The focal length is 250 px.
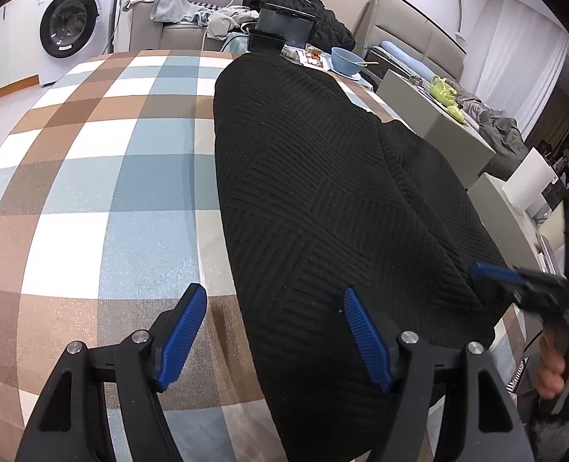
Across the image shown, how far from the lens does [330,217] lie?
162 millimetres

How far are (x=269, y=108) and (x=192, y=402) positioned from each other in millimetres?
223

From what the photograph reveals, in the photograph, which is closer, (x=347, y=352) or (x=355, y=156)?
(x=347, y=352)

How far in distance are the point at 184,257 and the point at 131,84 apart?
0.290 metres

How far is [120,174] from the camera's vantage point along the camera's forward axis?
0.530 feet

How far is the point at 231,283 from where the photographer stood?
0.476ft

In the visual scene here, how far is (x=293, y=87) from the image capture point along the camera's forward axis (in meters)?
0.227

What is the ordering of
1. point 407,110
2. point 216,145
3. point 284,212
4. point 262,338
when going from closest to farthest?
point 262,338
point 284,212
point 216,145
point 407,110

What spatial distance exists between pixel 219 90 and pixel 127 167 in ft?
0.397

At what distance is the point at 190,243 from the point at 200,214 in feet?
0.084

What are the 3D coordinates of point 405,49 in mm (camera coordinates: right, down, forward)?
(1538, -2223, 2128)

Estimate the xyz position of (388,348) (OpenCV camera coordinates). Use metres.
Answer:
(0.037, 0.041, 0.073)

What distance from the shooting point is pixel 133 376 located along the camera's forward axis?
0.053m

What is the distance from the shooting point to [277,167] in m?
0.166

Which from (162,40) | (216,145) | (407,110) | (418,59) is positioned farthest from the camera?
(418,59)

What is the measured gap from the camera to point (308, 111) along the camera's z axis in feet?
0.713

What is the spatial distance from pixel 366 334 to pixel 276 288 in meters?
0.055

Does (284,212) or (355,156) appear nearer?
(284,212)

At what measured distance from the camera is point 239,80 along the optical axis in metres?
0.212

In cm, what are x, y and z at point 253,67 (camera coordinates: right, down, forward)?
(-3.2, -17.9, 22.3)

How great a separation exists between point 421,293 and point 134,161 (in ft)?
0.821

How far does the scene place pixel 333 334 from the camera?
0.118m

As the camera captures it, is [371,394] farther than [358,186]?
No
